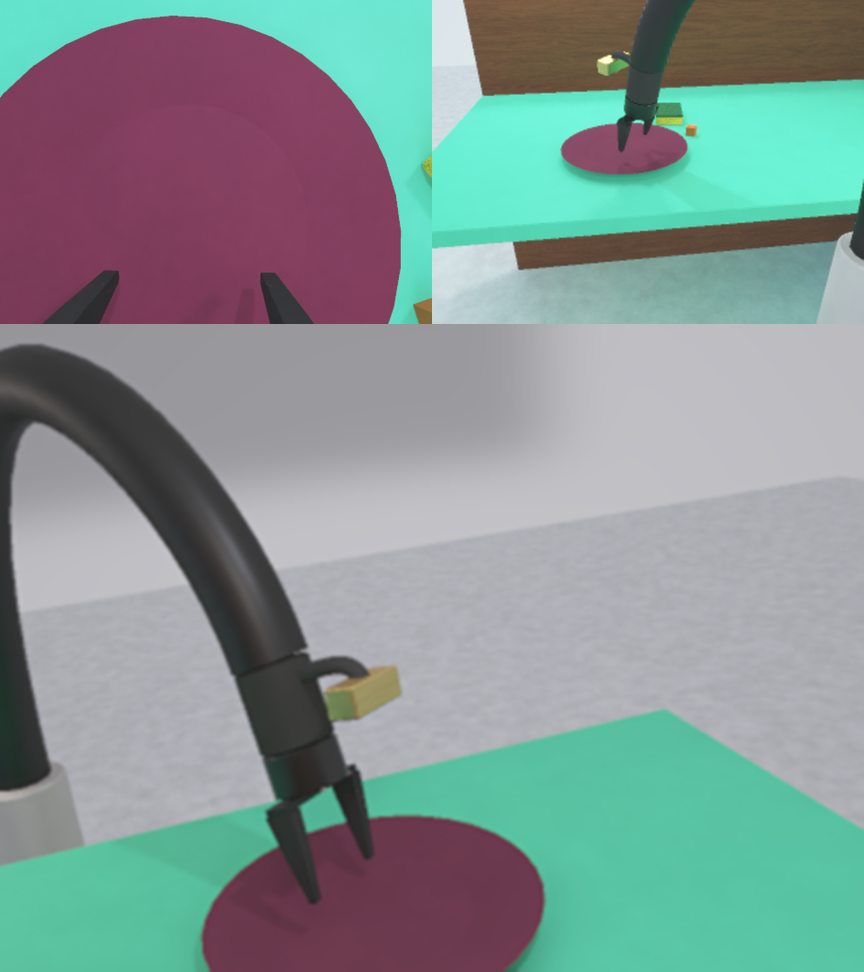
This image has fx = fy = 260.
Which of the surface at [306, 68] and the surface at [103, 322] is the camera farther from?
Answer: The surface at [306, 68] lies farther out.
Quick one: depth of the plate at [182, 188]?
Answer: It's 0.163 metres away.
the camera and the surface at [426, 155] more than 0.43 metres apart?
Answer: no
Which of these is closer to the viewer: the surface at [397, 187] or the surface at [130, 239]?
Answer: The surface at [130, 239], I think.
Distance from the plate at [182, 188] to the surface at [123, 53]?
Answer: My estimate is 0.091 metres.
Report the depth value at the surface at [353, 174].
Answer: 0.172 metres or so.
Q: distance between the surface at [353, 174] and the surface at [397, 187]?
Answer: Estimated: 0.045 metres.
